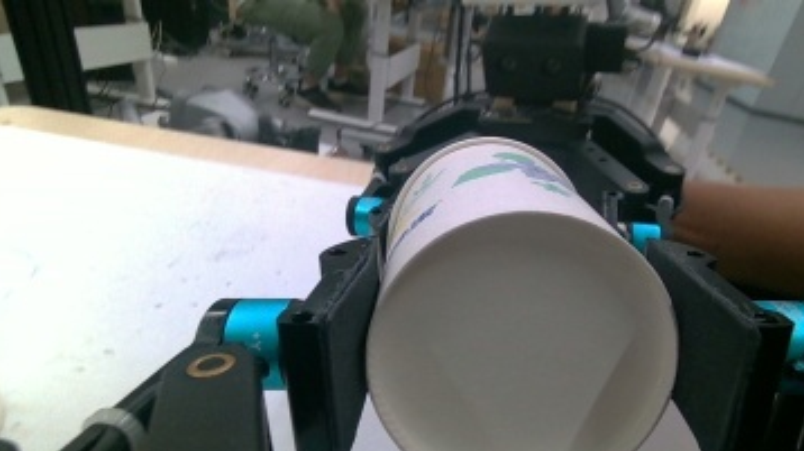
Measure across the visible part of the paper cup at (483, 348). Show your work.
True span: about 5.2 cm
Edge pixels: (391, 434), (612, 230)
Span in pixels = sqrt((612 - 391)^2 + (434 - 230)^2) = 301 px
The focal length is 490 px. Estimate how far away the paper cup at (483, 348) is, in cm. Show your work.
Depth = focal length * true span / span in pixels = 490 * 5.2 / 301 = 8.5 cm
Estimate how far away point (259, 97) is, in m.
2.79
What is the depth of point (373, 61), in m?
2.44
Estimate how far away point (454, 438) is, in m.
0.09
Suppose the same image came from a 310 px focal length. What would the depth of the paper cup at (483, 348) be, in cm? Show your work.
Depth = focal length * true span / span in pixels = 310 * 5.2 / 301 = 5.4 cm
